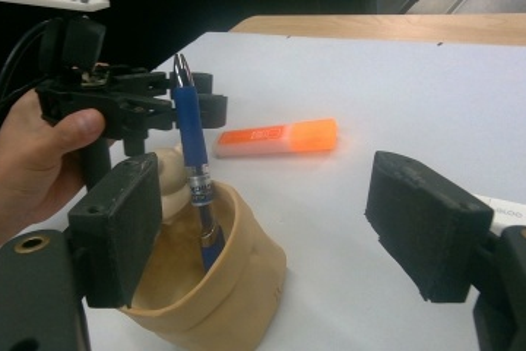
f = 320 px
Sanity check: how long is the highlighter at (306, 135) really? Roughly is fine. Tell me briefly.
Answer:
It measures roughly 11 centimetres.
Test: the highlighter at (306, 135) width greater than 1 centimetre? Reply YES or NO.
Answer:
YES
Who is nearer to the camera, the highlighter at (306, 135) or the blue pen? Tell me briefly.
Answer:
The blue pen, I think.
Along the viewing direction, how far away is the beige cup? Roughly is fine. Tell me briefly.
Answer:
Maybe 13 centimetres.
